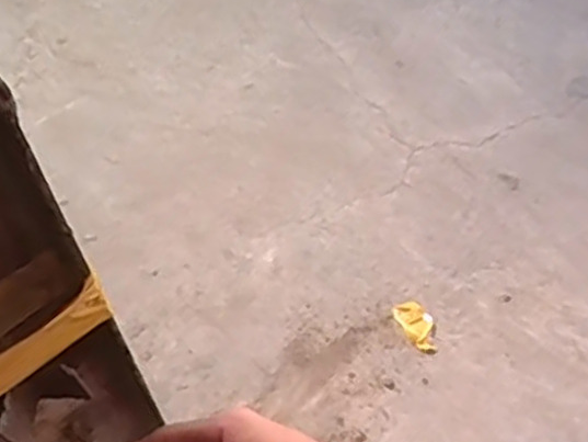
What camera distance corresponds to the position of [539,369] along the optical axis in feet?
5.07

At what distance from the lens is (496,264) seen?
1.67 metres

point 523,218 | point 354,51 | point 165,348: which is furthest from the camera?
point 354,51

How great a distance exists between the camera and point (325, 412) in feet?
4.93

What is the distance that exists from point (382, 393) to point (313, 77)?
2.701 ft

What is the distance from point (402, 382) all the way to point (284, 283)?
325 mm

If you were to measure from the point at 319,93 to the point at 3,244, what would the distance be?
1569mm

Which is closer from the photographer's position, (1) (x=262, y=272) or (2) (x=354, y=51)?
(1) (x=262, y=272)

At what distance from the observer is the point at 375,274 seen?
165.9cm

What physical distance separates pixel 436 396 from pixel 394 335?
0.493ft

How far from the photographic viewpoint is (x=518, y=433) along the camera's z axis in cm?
147.4

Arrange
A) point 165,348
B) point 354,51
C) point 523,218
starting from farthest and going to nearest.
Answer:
point 354,51
point 523,218
point 165,348

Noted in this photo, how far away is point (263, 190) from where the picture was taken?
1.77 meters

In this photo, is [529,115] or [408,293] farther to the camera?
[529,115]

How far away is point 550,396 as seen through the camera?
151.7 centimetres

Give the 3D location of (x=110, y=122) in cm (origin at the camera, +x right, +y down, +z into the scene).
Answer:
(-43.8, -23.5, 184.5)

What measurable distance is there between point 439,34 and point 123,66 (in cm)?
80.7

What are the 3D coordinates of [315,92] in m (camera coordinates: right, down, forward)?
(0.054, -0.317, 1.907)

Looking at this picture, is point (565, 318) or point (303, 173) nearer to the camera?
point (565, 318)

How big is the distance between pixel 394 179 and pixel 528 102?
41.3cm

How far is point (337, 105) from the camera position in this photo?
1883mm

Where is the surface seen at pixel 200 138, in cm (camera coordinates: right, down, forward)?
(-22.0, -19.4, 182.5)

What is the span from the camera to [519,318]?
1603 mm
